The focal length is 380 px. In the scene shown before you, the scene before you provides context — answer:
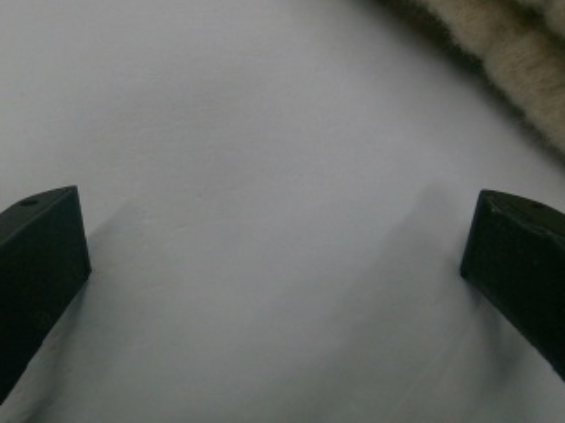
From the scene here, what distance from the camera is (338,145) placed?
0.364 feet

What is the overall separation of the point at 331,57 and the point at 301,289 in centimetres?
7.7

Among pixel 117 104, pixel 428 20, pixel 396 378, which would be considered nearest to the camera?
pixel 396 378

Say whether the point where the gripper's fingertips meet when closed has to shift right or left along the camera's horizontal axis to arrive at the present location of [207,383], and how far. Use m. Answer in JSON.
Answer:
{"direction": "left", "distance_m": 0.017}

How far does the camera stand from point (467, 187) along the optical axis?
0.109 metres

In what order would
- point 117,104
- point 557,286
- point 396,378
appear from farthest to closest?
point 117,104 → point 396,378 → point 557,286

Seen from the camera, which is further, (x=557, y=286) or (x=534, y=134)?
(x=534, y=134)

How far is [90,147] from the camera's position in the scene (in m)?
0.104

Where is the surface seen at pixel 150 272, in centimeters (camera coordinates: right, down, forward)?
(-3.2, 1.5, 9.1)

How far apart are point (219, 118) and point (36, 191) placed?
0.054 meters

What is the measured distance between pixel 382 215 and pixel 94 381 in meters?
0.080

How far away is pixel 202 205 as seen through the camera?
0.327 feet

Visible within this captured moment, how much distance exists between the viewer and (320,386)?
8.5 centimetres

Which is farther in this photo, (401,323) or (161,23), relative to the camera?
(161,23)

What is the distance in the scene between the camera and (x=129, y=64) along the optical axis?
0.117m

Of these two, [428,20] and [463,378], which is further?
[428,20]

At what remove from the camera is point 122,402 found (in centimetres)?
8.0

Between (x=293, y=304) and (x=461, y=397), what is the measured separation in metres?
0.041

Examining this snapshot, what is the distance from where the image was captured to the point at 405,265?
0.322 ft

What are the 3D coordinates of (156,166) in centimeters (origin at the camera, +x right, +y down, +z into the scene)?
(-3.5, -1.2, 10.3)

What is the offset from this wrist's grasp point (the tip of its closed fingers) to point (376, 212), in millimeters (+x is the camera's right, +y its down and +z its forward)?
(24, -6, -10)

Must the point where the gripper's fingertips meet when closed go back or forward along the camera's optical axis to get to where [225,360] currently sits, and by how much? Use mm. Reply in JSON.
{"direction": "back", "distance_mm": 28}

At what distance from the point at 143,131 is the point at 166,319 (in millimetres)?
54

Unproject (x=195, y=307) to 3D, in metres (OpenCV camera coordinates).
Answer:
(-0.021, 0.023, 0.089)

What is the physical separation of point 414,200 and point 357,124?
28 mm

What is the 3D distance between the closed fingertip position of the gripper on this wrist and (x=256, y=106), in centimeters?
3.9

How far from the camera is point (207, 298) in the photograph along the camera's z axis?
0.090 metres
